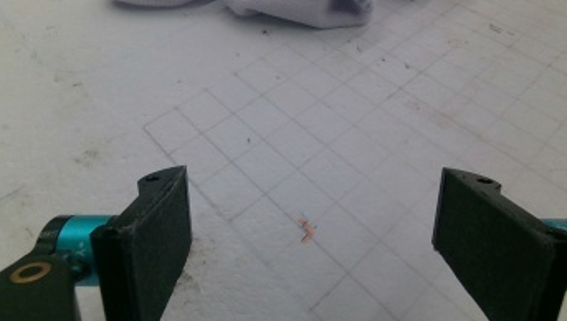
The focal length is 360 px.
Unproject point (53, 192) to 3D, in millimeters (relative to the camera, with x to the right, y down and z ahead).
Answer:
(-102, 14, 156)

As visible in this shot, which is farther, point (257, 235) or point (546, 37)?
point (546, 37)

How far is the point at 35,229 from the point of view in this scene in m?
0.15

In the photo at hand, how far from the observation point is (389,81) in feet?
0.66

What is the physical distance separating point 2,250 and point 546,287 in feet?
0.58

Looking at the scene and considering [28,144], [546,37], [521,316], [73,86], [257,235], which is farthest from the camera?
[546,37]

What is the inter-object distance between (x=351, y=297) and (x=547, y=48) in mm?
203

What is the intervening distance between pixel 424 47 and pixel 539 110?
2.83 inches

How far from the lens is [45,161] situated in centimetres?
16.7

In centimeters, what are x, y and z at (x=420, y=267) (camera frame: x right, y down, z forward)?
(5.3, 4.1, 13.8)

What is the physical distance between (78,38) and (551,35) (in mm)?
298

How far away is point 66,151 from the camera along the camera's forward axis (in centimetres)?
17.0

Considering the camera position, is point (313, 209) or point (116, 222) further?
point (313, 209)

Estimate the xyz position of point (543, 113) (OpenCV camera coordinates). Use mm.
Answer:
(135, -25, 189)

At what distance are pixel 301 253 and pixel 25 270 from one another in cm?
9.7

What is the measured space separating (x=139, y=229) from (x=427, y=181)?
5.16 inches

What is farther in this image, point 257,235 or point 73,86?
point 73,86

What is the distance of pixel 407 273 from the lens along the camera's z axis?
0.14 meters

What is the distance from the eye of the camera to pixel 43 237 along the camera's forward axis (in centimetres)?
7.6

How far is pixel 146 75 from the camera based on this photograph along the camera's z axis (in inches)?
8.01

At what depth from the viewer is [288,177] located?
0.16 meters

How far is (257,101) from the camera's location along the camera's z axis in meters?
0.19

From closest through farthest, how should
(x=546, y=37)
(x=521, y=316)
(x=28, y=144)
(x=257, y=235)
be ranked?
1. (x=521, y=316)
2. (x=257, y=235)
3. (x=28, y=144)
4. (x=546, y=37)
